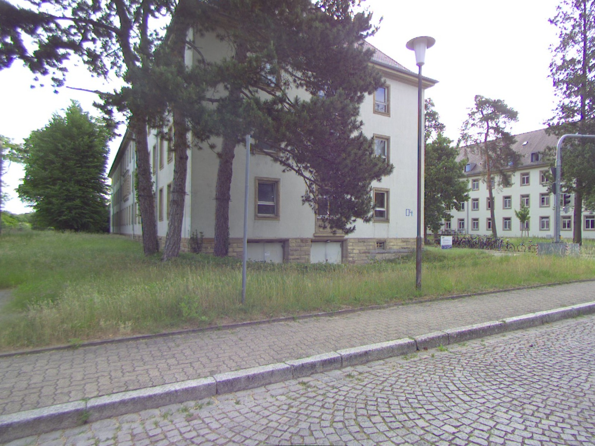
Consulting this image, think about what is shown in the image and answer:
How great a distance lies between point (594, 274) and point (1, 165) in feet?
301

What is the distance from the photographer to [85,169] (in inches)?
1770

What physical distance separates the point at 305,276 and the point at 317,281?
5.24 feet

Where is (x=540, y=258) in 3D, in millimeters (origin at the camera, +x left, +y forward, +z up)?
(-9140, 13511, -1286)

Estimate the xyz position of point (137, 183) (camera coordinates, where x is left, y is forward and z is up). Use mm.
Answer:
(6160, 14298, 1472)

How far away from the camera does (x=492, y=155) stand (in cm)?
5437

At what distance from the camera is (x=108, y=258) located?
13.0 metres

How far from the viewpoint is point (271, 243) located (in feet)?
68.5

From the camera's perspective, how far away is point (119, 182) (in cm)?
5330

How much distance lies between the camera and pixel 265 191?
76.9 feet

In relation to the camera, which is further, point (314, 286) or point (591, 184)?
point (591, 184)

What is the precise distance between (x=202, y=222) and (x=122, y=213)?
121 feet

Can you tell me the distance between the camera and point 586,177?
29851 mm

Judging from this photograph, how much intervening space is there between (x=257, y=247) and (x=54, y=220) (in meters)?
34.4

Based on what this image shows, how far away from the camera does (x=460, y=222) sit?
7012 cm

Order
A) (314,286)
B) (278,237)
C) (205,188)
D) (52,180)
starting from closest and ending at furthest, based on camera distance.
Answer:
(314,286) → (205,188) → (278,237) → (52,180)

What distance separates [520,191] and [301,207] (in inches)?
2071

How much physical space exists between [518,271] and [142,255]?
11.9m

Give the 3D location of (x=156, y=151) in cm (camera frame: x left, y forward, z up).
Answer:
(1017, 2672, 498)

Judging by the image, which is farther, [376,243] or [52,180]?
[52,180]

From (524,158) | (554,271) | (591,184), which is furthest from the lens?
(524,158)

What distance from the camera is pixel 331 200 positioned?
44.9ft

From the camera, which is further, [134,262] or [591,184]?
[591,184]
